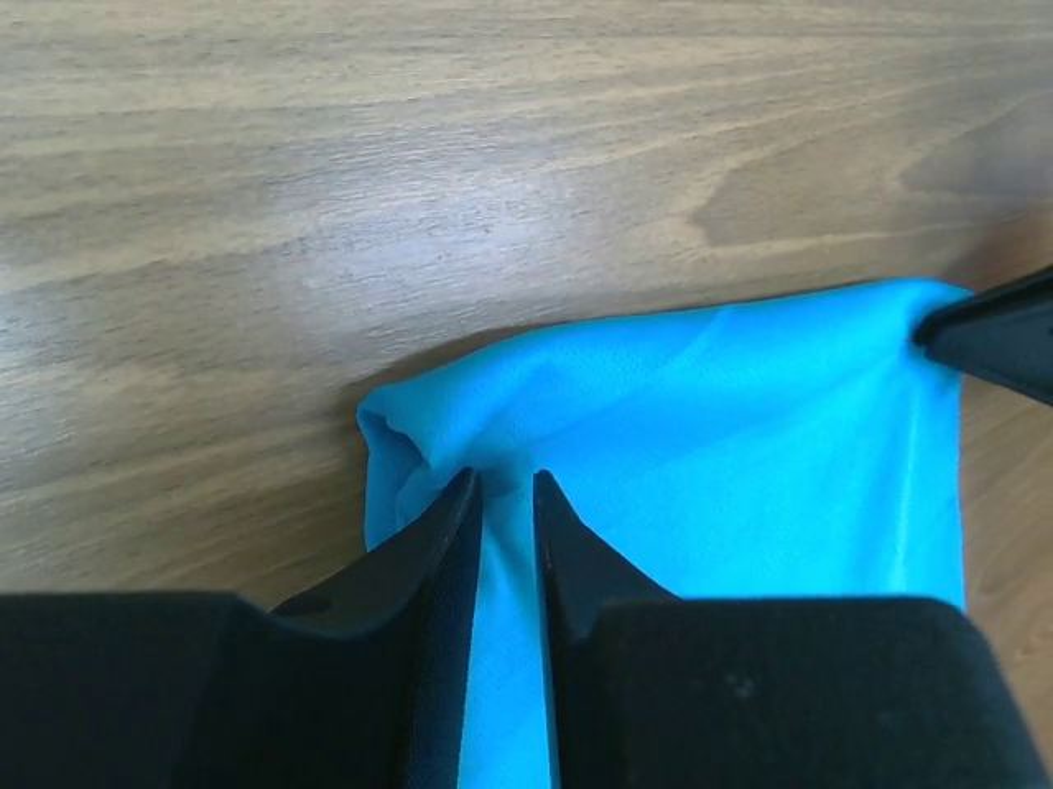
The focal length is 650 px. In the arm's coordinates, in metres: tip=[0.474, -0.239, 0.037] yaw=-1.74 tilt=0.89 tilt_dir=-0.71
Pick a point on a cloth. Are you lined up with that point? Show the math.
Cloth: pixel (762, 447)
Going straight down, the gripper lands at: (495, 480)
Offset right in the picture ≈ 0.095 m
Offset up in the picture ≈ -0.003 m
Picture right, in the arm's axes = (cos(yaw), sin(yaw)) = (cos(-1.74), sin(-1.74)) = (-0.168, -0.986)
Picture up, in the arm's axes = (-sin(yaw), cos(yaw)) = (0.986, -0.168)
Move = offset right × picture right + offset up × picture up = 0.095 × (-0.168, -0.986) + (-0.003) × (0.986, -0.168) = (-0.019, -0.093) m
Goal = tip + move = (0.474, -0.239) + (-0.019, -0.093) = (0.455, -0.332) m
Length of the move = √((-0.019)² + (-0.093)²) = 0.095 m
Lined up (within 0.02 m)? 0.095 ≥ 0.02, so no
